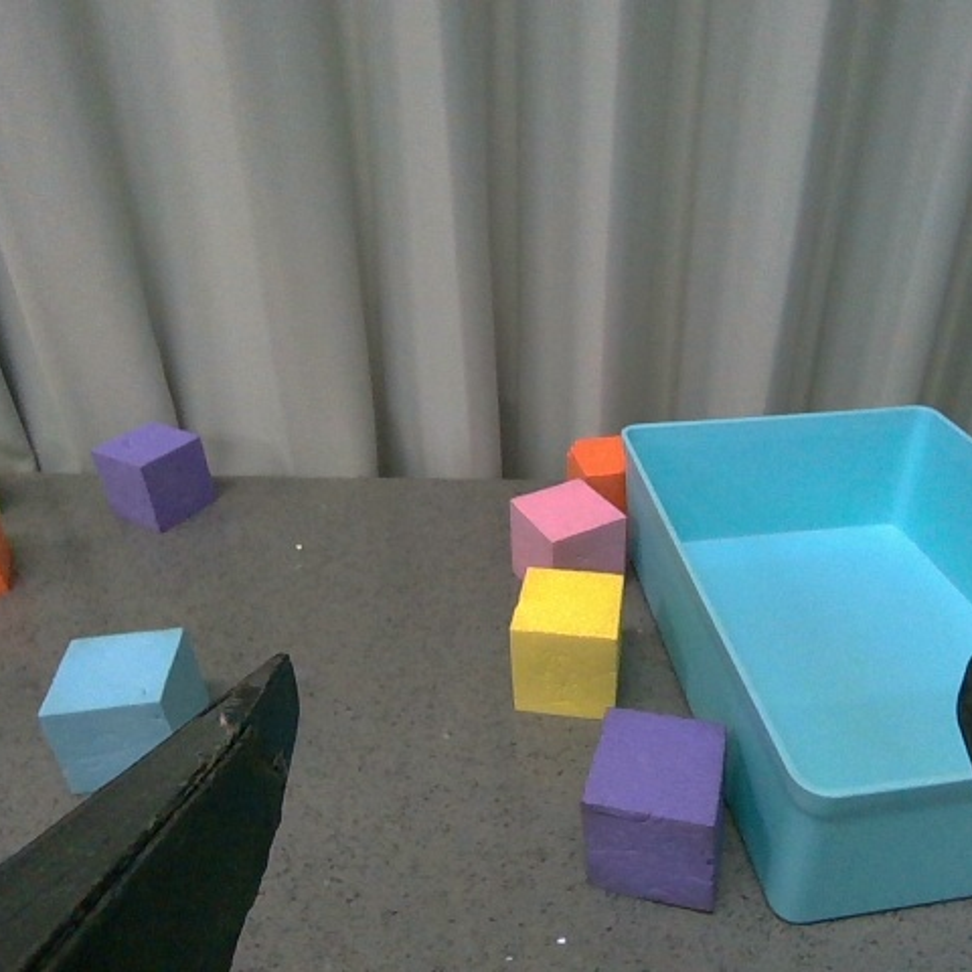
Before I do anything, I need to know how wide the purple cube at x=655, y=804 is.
Approximately 0.059 m.
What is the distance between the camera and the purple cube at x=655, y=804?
The depth is 0.344 m.
